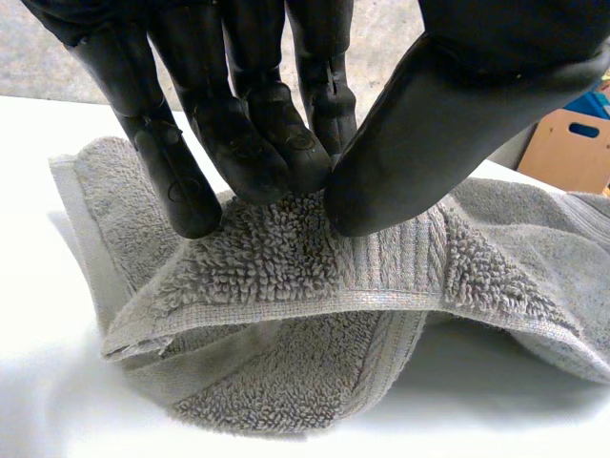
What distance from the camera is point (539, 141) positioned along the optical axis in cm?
128.6

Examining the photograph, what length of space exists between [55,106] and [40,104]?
0.019 metres

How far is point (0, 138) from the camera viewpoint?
39.9 cm

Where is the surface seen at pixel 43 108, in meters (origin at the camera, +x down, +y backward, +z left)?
(-0.177, -0.528, 0.374)

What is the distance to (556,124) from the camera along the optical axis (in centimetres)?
123.7

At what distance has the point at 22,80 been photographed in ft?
1.783

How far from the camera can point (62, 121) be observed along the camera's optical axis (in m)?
0.494

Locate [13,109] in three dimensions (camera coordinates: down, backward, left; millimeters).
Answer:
(-165, -496, 391)

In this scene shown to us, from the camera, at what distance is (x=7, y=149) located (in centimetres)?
37.8

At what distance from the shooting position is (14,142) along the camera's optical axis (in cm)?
39.9

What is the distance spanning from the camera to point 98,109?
1.912 feet

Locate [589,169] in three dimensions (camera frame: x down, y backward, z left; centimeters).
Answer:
(-20.0, -117.8, -90.1)

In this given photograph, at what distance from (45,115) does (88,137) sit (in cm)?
10.0

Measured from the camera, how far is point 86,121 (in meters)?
0.516
